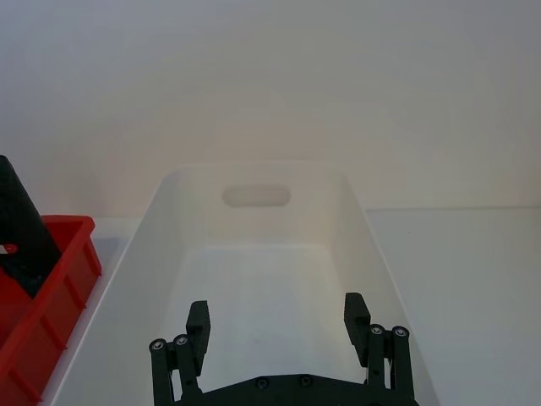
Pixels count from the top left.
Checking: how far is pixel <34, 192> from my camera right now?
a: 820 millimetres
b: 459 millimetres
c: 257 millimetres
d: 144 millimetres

b

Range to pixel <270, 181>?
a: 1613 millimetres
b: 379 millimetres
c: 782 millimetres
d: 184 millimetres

b

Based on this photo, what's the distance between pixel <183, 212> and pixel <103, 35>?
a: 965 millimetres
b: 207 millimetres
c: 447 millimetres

b

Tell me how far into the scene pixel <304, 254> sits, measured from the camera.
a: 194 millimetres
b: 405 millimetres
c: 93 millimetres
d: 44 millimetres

b

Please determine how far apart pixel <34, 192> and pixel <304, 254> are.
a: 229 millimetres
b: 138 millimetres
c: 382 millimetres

c

